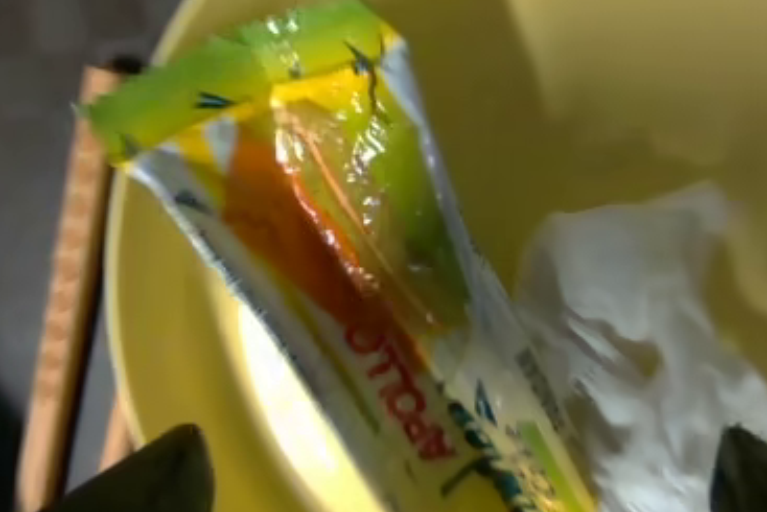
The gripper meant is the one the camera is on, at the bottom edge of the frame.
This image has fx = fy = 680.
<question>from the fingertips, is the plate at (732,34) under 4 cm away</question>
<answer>No</answer>
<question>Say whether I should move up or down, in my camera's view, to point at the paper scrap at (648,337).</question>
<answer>Up</answer>
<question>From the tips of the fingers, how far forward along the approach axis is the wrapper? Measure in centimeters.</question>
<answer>3.0 cm</answer>
